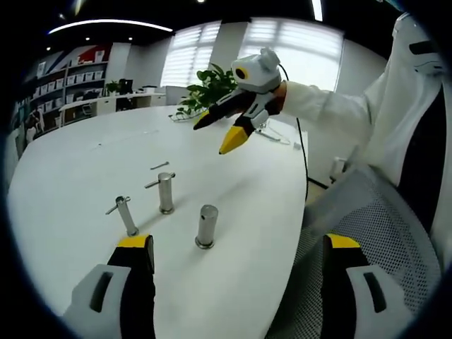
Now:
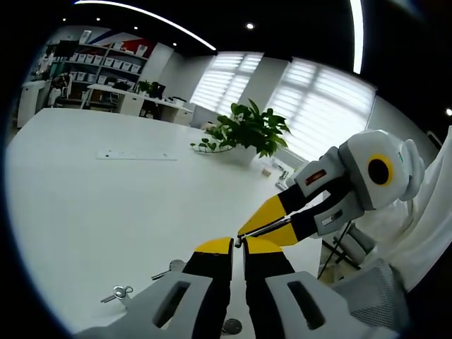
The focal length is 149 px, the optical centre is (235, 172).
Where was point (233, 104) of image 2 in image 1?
[198, 72]
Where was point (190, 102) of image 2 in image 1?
[160, 86]
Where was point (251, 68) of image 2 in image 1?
[211, 37]
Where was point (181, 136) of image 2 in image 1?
[159, 113]
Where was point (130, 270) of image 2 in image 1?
[133, 207]
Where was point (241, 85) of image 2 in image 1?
[206, 56]
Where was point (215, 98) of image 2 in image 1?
[184, 75]
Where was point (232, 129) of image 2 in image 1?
[203, 93]
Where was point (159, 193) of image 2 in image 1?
[149, 154]
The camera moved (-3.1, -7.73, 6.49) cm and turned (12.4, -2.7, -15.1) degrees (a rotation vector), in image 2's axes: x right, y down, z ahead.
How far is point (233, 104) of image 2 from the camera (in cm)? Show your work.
In image 1: (198, 72)
Lens distortion: too large to triangulate
Depth: about 79.1 cm
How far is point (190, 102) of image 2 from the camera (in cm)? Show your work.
In image 1: (160, 86)
Lens distortion: too large to triangulate
Depth: about 379.8 cm
